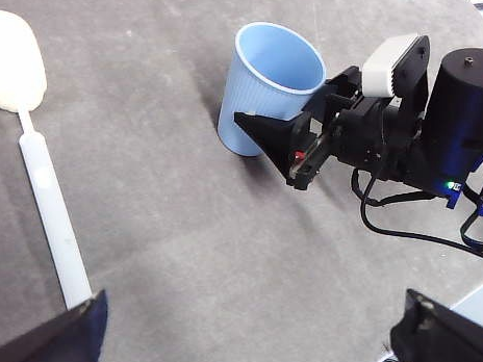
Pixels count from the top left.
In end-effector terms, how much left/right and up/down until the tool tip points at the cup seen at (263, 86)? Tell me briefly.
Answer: Roughly 0.7 centimeters right and 3.2 centimeters up.
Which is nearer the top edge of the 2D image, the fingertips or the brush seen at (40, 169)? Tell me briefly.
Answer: The brush seen at (40, 169) is nearer the top of the 2D image than the fingertips.
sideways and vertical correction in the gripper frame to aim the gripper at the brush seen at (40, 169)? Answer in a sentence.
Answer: Go 16.6 centimeters left and 2.6 centimeters down.
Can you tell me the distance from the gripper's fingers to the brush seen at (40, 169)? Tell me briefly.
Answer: 29.3 centimeters.
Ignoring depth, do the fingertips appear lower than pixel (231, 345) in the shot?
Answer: No.
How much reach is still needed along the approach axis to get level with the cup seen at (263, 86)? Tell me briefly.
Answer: Around 28.6 centimeters forward.
